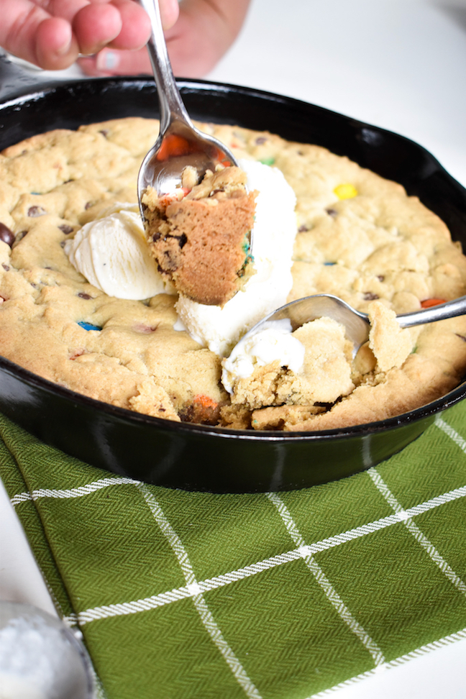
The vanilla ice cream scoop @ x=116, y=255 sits 0.428 m from the camera.
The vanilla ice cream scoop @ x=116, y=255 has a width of 0.046 m.
